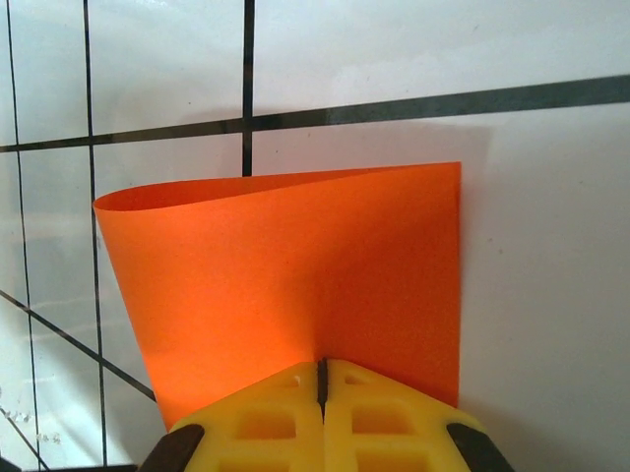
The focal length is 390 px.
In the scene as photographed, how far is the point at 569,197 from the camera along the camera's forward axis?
2.44 inches

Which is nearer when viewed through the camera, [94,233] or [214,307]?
[214,307]

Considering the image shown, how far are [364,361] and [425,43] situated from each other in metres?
0.067

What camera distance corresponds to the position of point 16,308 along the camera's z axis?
0.845 ft

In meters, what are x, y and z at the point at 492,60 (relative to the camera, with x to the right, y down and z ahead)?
(0.031, -0.031, 0.067)

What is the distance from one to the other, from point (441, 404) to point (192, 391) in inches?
3.08

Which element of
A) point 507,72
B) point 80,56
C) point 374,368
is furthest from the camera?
point 80,56

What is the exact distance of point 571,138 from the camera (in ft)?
0.200

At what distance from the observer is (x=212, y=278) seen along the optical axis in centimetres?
9.8

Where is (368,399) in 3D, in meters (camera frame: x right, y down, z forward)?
(0.010, 0.029, 0.071)

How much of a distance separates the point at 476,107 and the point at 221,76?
73 mm

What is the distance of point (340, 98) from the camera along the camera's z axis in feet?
0.285

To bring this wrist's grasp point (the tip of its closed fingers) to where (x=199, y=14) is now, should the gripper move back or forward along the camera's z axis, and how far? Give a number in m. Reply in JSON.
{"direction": "forward", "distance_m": 0.021}

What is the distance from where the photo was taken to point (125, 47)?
142 mm

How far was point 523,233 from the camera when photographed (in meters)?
0.067

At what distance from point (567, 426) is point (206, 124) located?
0.370ft

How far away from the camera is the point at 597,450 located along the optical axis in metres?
0.063

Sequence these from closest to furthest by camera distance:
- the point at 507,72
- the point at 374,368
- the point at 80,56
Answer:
the point at 507,72 < the point at 374,368 < the point at 80,56

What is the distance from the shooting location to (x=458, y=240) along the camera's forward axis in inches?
2.88

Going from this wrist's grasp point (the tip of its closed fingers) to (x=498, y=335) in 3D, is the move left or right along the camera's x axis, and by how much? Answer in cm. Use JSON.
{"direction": "right", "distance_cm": 3.1}

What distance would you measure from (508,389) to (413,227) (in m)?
0.034

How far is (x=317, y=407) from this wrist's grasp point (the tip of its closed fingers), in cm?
2.5

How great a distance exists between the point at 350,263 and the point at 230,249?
30 mm

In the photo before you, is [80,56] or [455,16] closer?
[455,16]

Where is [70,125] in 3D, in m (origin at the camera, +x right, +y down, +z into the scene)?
(-0.113, -0.053, 0.178)

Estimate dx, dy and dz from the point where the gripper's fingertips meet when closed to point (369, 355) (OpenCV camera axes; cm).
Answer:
(1.0, -0.9, -0.7)
